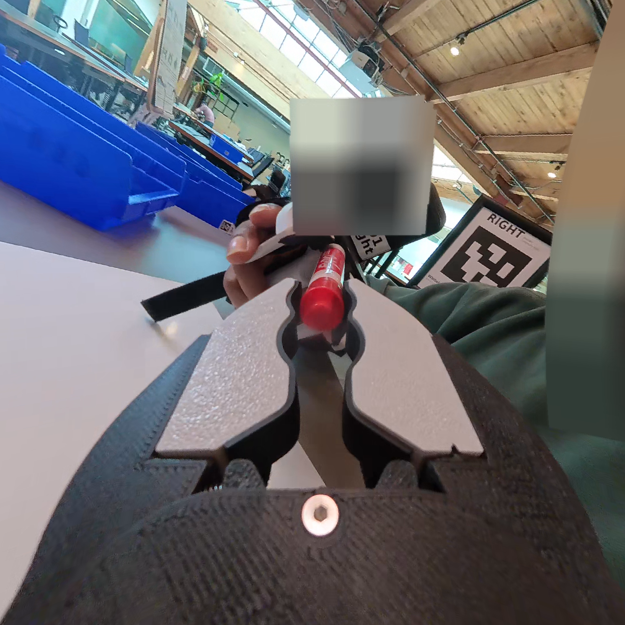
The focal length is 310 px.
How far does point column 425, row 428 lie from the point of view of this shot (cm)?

6.8 centimetres

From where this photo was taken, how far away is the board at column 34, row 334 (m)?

0.215 metres

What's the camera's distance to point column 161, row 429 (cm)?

6.9 centimetres

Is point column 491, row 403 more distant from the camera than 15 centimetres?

No

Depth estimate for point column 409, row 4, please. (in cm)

344.8 centimetres

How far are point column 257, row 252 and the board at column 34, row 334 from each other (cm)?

16.4 centimetres

